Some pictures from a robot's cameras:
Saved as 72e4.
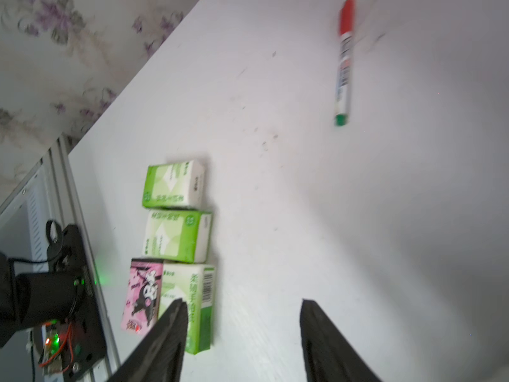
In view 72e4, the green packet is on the left.
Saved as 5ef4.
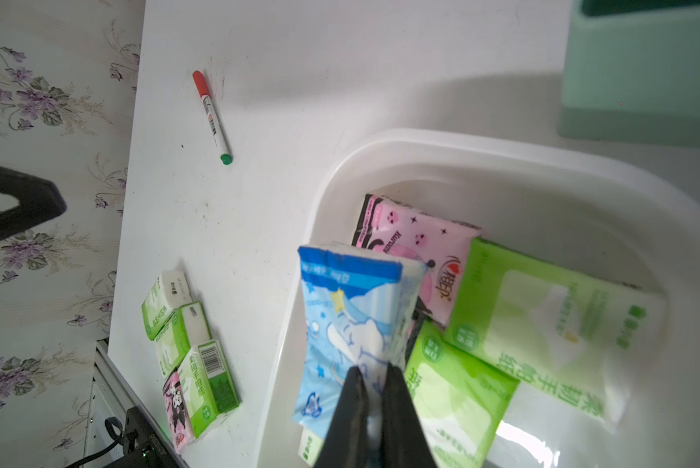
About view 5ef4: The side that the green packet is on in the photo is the right.
